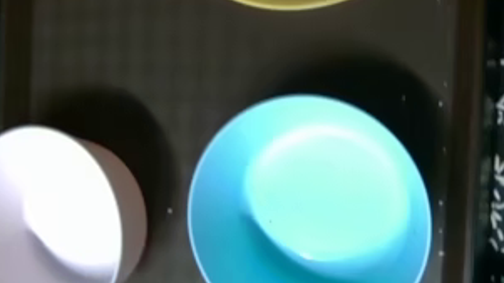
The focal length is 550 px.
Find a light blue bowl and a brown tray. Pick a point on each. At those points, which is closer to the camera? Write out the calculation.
Light blue bowl: at (308, 201), depth ≈ 30.1 cm
Brown tray: at (141, 56), depth ≈ 33.9 cm
Comparison: 30.1 < 33.9
Answer: light blue bowl
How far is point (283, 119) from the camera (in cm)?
28.8
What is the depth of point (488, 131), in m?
0.275
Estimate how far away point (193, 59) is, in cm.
32.7
